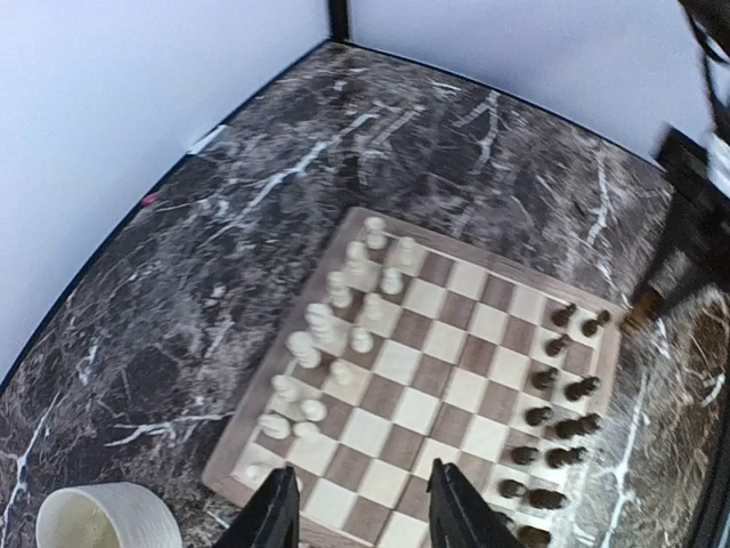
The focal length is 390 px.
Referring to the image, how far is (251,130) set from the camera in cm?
48.2

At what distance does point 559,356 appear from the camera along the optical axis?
0.298m

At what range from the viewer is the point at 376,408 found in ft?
0.947

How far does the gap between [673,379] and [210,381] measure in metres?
0.457

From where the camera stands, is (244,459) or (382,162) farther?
(382,162)

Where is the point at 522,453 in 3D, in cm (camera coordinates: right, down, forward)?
(12.6, 13.4, 25.6)

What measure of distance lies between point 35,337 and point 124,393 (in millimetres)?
181

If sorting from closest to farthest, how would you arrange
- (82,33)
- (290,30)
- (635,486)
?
(635,486) < (82,33) < (290,30)

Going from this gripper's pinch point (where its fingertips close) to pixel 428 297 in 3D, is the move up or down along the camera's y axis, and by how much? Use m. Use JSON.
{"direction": "up", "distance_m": 0.036}

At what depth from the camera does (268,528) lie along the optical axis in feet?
0.210

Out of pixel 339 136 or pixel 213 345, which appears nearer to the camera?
pixel 213 345

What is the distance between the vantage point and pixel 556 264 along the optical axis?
1.208 ft

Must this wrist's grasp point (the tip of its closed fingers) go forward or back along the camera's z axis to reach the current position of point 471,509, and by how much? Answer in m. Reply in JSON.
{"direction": "back", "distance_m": 0.026}

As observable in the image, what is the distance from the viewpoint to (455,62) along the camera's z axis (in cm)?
57.0

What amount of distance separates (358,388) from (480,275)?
14.6 cm

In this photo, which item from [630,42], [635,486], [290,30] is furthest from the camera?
[290,30]

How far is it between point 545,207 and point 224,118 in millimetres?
456

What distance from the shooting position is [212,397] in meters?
0.321

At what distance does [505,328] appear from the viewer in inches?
12.33

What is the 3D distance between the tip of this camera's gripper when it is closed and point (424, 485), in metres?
0.200

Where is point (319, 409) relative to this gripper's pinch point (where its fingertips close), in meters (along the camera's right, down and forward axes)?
(-0.028, 0.044, 0.184)

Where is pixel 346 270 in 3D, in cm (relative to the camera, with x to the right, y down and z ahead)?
(-0.8, -0.5, 34.7)

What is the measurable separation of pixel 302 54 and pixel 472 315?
537mm

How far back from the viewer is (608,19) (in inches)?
14.59

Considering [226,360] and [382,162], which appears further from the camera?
[382,162]

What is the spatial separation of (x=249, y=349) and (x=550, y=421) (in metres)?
0.267

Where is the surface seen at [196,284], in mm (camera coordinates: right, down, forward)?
(-161, 9, 376)
